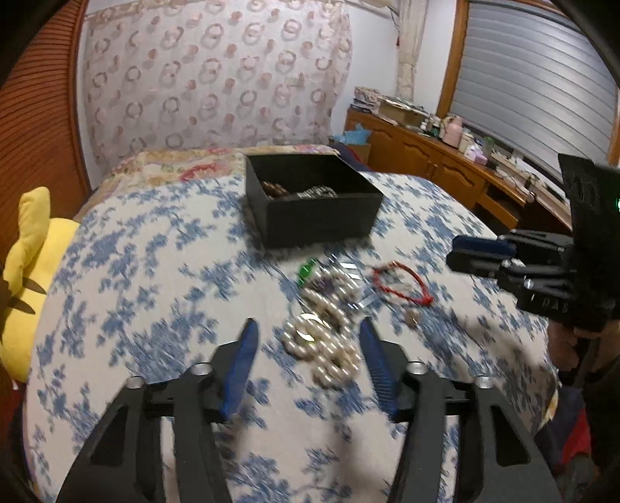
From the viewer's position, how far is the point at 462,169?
1.139 metres

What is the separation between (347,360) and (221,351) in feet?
0.297

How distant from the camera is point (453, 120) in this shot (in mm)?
1255

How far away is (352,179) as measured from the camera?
0.288m

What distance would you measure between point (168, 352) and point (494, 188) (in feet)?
5.049

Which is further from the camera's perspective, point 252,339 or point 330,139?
point 330,139

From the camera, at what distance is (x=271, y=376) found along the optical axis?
0.145 m

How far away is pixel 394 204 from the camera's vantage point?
0.353 metres

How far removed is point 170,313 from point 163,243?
0.307 ft

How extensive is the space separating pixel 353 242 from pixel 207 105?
1951 millimetres

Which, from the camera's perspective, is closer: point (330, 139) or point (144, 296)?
point (144, 296)

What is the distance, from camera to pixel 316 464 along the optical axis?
0.341 ft

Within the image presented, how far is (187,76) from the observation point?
123.3 cm

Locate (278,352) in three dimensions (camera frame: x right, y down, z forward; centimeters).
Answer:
(-2.2, 6.3, 15.8)

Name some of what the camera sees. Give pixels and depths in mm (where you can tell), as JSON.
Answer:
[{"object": "bedspread", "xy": [155, 271], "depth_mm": 192}, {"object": "pearl strands", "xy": [326, 341]}, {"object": "red cord bracelet", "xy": [403, 286]}, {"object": "black box", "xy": [314, 201], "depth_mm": 211}]

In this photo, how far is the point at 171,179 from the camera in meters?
0.911

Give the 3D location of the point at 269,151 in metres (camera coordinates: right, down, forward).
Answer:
(-0.231, -0.635, 1.236)

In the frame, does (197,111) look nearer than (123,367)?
No
